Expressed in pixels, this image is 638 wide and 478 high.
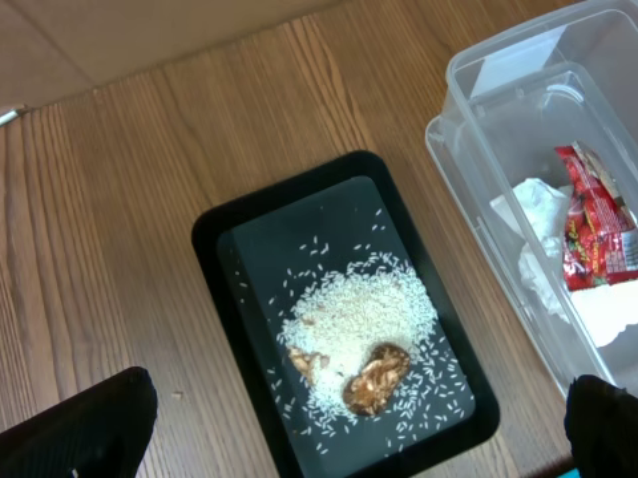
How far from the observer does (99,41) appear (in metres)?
0.416

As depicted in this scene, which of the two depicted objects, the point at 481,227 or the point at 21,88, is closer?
the point at 481,227

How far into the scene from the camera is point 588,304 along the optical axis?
359 millimetres

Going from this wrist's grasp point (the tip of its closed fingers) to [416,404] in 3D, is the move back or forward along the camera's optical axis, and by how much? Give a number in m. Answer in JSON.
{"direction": "forward", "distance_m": 0.285}

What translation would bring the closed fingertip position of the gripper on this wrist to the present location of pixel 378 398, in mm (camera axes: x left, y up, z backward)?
(-44, -107, -282)

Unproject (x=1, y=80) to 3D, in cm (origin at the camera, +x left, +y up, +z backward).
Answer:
(28.8, 14.5, -42.4)

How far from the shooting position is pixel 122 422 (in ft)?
0.286

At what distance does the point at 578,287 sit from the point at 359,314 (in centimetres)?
19.4

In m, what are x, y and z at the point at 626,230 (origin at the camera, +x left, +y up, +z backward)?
(-0.256, 0.007, -0.332)

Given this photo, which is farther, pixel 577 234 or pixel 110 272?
pixel 110 272

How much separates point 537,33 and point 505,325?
258 mm

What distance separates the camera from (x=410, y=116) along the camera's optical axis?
43.9cm

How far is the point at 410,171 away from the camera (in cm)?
42.7

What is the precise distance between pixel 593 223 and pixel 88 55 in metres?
0.481

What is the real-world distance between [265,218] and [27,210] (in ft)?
0.769

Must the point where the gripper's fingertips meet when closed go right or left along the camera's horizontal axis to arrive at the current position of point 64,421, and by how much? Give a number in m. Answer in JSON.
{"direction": "left", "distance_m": 0.049}

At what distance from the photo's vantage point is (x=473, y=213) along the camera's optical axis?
411mm

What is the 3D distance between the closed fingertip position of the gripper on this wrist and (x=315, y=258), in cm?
32.1

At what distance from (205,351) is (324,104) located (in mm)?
269

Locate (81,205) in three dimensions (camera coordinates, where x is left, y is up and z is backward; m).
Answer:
(0.231, 0.033, -0.447)

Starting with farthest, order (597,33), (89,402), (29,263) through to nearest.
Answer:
1. (29,263)
2. (597,33)
3. (89,402)

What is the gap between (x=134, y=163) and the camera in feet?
1.482

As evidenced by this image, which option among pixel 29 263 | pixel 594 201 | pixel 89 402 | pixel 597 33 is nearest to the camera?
pixel 89 402

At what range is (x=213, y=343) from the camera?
0.408 metres

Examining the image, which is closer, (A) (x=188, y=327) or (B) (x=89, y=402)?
(B) (x=89, y=402)

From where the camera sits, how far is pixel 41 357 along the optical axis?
0.420 metres

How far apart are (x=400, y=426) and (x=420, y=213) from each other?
19.9 cm
